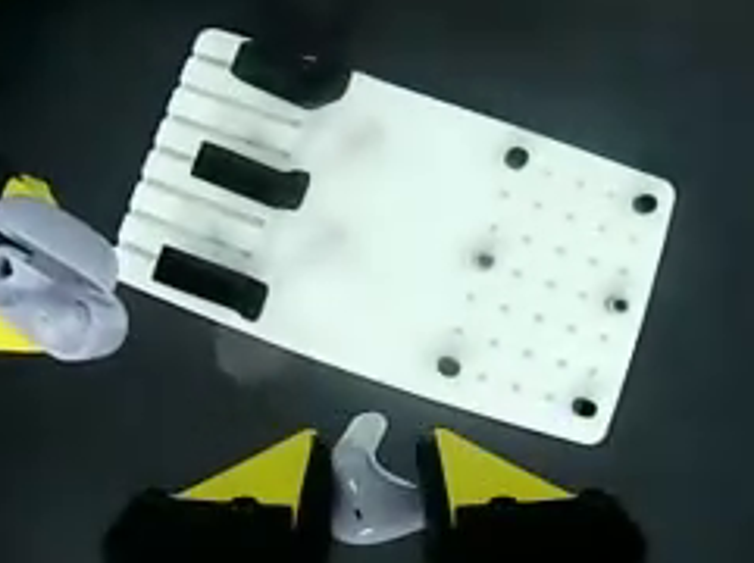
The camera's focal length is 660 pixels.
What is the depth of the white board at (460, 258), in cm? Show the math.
Actual size ~ 29.7 cm
Endpoints: (150, 152), (641, 321)
Size in the image = sqrt((641 - 150)**2 + (321 - 152)**2) = 519 px
Distance from the camera = focal length * actual size / size in the image = 660 * 29.7 / 519 = 37.8 cm
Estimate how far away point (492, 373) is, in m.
0.348
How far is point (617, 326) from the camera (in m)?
0.355
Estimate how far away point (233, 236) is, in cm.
35.7
